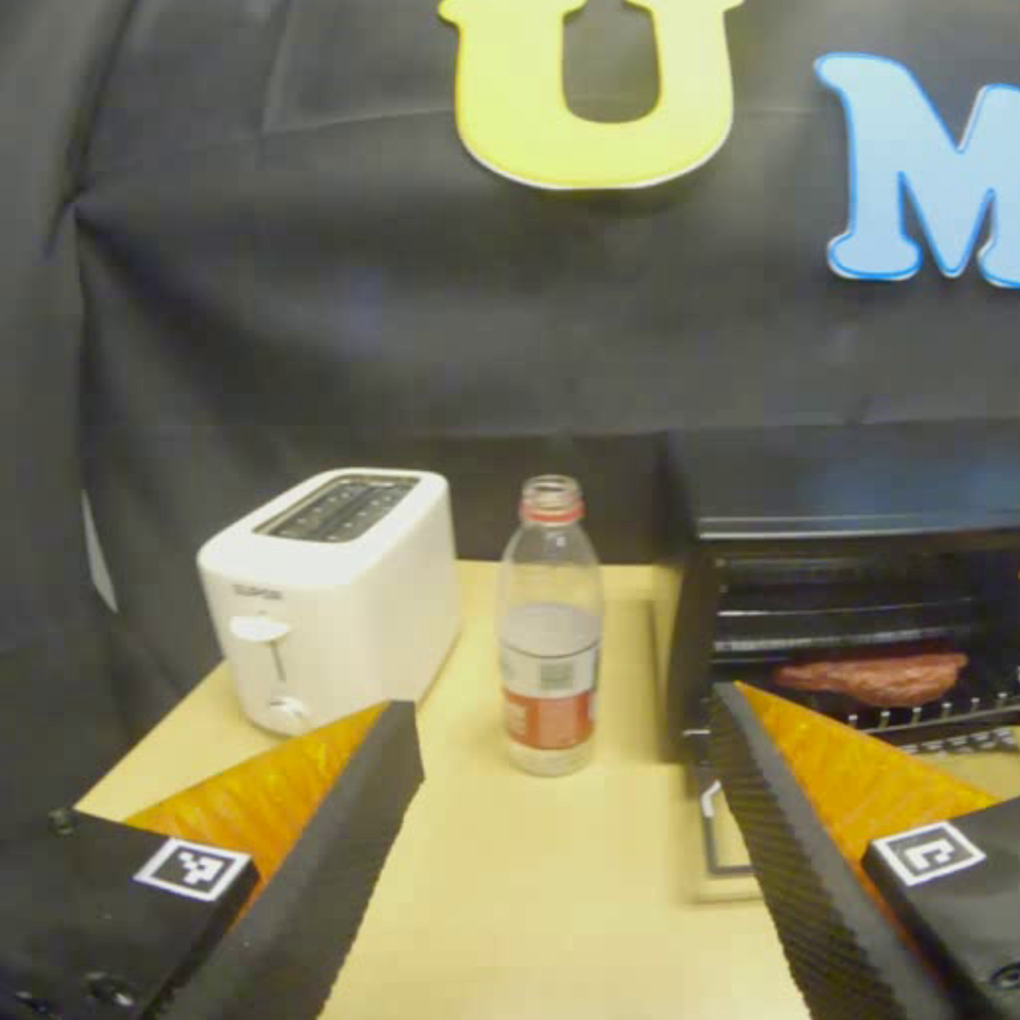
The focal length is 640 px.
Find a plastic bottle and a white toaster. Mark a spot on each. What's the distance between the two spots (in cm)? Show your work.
Plastic bottle: at (553, 571), depth ≈ 34.5 cm
White toaster: at (333, 581), depth ≈ 35.5 cm
Gap in the image plane ≈ 13.2 cm
Depth gap = 35.5 − 34.5 = 1.0 cm
Distance = √(gap in the image plane² + depth gap²) = √(13.2² + 1.0²) = 13.2 cm
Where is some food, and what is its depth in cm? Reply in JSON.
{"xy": [899, 680], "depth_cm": 33.4}
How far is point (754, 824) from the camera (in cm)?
9.6
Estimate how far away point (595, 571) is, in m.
0.365
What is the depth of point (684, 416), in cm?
69.2
